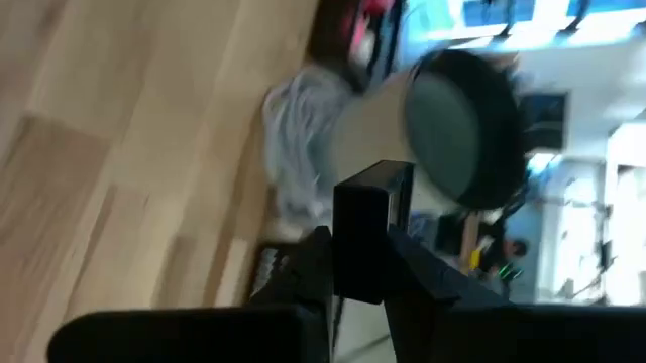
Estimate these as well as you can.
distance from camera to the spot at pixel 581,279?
Around 3117 mm
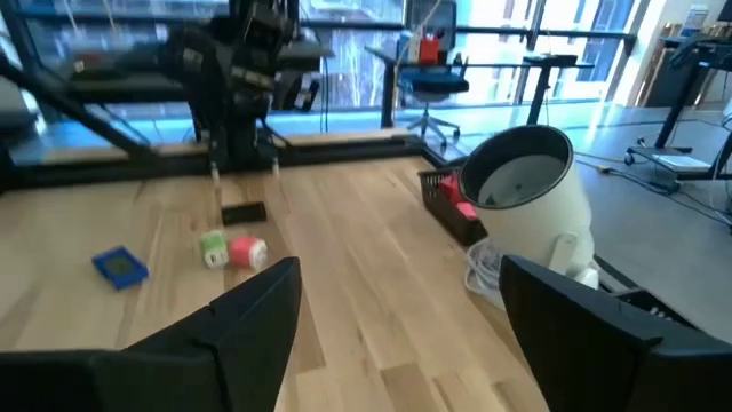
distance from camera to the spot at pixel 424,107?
Around 3635 mm
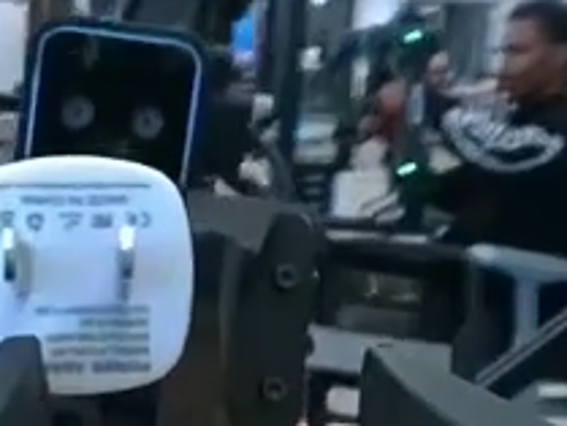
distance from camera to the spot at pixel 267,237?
Around 180 mm
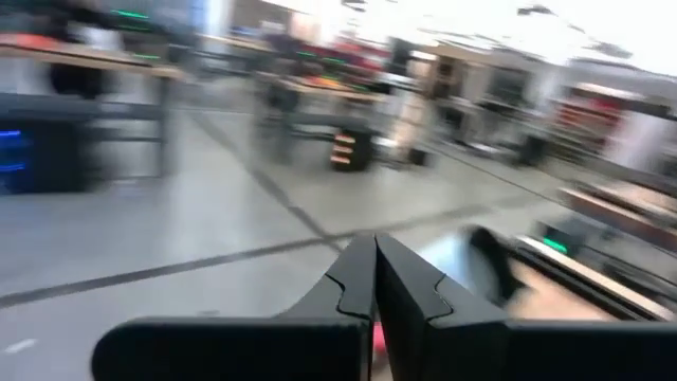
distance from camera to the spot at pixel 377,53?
Around 4139 mm
